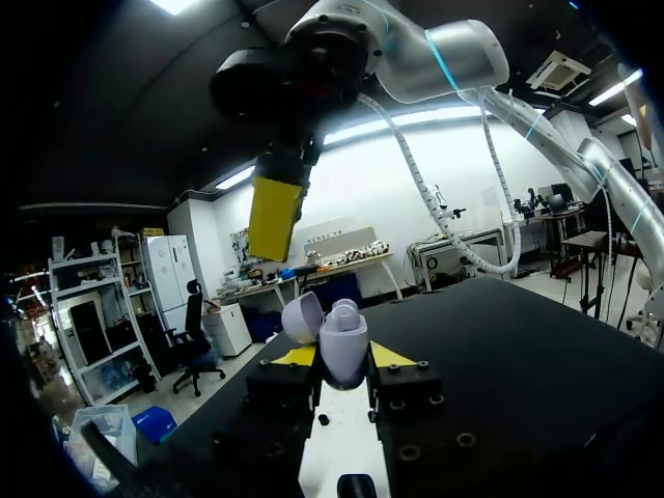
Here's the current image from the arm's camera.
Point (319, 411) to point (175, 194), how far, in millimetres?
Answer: Roughly 4235 mm.
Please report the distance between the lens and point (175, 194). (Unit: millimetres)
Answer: Roughly 2876 mm.
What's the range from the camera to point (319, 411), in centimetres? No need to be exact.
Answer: Roughly 24 cm.
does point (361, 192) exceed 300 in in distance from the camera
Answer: No.
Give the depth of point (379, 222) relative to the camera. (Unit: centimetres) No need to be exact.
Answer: Roughly 303 cm.
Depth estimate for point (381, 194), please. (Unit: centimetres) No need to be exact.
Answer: Roughly 301 cm.
